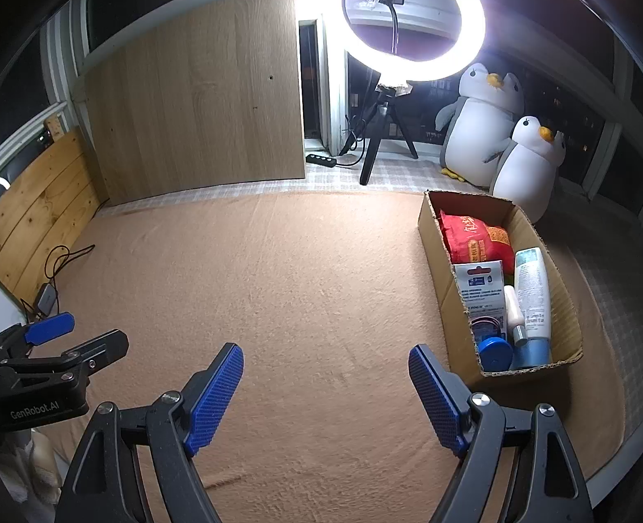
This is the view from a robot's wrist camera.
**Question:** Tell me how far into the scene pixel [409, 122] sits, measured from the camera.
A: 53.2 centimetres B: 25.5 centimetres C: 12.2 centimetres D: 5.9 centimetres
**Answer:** A

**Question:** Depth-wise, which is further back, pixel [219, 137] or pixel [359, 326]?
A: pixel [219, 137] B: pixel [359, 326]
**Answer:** A

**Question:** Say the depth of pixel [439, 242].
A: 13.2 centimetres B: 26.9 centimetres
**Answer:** B

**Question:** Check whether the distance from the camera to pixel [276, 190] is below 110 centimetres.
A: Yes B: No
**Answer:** A

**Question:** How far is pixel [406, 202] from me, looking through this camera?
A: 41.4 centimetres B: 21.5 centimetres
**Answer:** A

